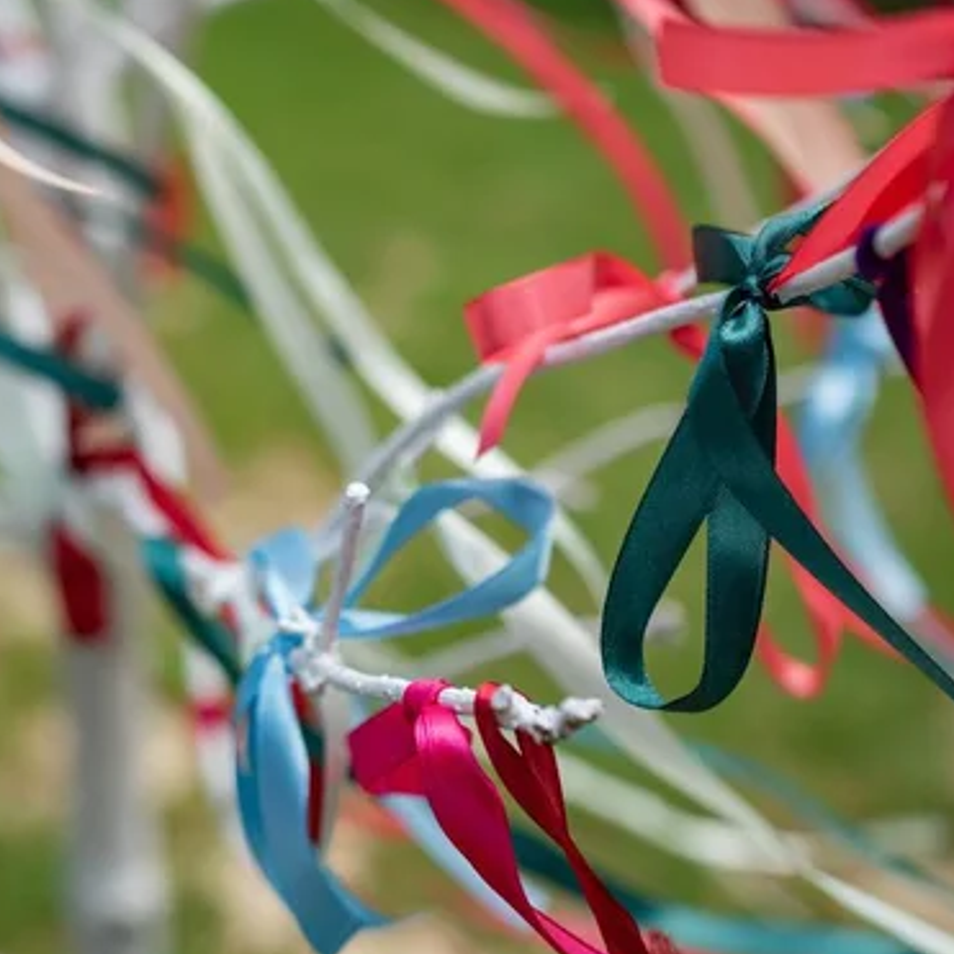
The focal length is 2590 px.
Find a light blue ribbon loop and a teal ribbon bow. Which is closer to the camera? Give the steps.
Light blue ribbon loop: pixel (273, 695), depth ≈ 54.1 cm
Teal ribbon bow: pixel (752, 507), depth ≈ 46.7 cm
Depths: 46.7 < 54.1
Answer: teal ribbon bow
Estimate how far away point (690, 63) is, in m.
0.462
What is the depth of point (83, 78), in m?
0.857
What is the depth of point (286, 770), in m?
0.529
